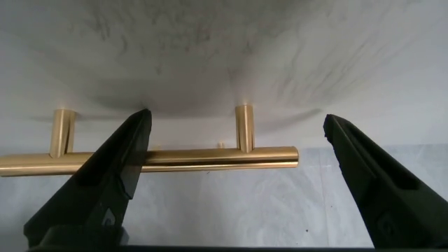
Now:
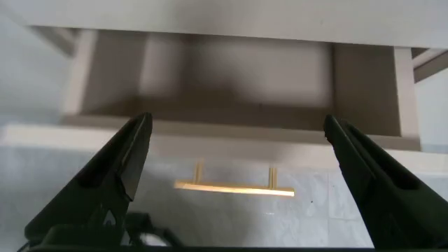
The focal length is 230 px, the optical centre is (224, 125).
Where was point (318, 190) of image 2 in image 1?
[313, 214]
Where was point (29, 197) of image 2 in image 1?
out of view
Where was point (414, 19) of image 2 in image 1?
out of view
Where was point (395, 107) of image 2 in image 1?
out of view
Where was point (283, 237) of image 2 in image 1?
out of view
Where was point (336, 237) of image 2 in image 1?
out of view
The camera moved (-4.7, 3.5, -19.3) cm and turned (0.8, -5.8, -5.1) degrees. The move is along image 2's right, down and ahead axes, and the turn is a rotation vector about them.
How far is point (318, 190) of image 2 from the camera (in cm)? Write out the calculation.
Match in image 1: (313, 214)
Lens distortion: small
Corrected for the turn = (313, 214) rotated by (-0.8, 5.8, 5.1) degrees = (333, 231)
Shift in y = 231 - 190 = 41 px
Pixels from centre = 231 - 125 = 106 px
Depth = (focal length * move down - pixels from centre * move ahead) / shift = (230 * 3.5 - 106 * (-19.3)) / 41 = (805 - (-2045.8)) / 41 = 2850.8 / 41 = 69.5 cm
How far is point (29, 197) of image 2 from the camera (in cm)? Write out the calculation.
Match in image 1: out of view, so can't triangulate
Depth by eye: about 68.6 cm
